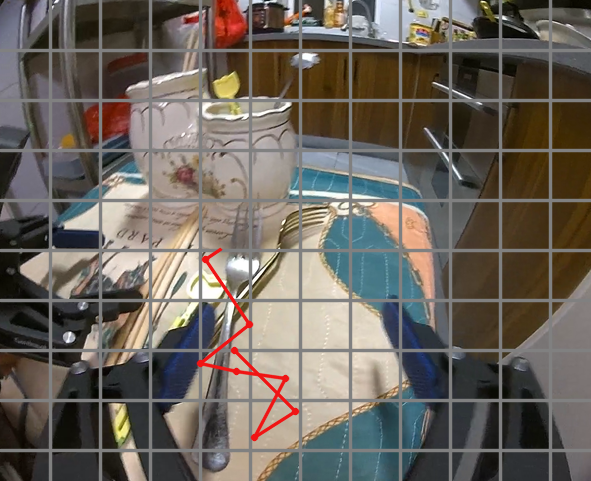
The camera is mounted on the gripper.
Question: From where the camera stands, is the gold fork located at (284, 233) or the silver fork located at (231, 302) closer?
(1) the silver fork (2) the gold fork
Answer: (1)

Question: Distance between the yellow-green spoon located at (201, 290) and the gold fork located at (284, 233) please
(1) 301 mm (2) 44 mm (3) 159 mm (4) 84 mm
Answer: (4)

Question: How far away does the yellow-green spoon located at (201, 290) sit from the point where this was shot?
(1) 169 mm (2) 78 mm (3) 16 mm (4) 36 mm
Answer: (1)

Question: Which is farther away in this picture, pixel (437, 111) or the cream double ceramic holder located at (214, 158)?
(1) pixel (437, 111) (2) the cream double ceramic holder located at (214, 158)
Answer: (1)

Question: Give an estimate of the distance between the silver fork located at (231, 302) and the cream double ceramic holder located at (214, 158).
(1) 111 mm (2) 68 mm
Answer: (1)

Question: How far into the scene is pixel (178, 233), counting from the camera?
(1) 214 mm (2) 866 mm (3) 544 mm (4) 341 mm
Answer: (1)

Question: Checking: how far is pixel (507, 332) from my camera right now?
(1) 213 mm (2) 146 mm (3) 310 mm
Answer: (3)

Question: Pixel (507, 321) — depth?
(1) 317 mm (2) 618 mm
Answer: (1)

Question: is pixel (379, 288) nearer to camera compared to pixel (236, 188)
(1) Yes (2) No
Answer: (1)

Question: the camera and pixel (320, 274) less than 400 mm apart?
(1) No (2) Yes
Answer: (2)

